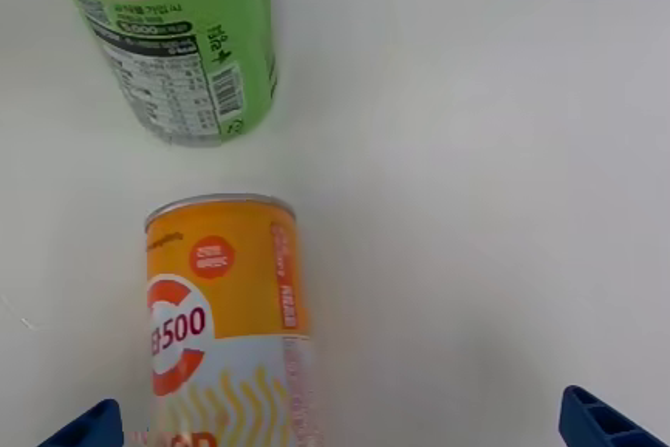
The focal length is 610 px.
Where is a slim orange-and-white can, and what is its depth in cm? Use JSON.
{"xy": [235, 419], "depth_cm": 17.1}
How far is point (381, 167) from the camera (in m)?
0.254
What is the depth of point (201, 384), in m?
0.174
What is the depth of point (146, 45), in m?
0.178
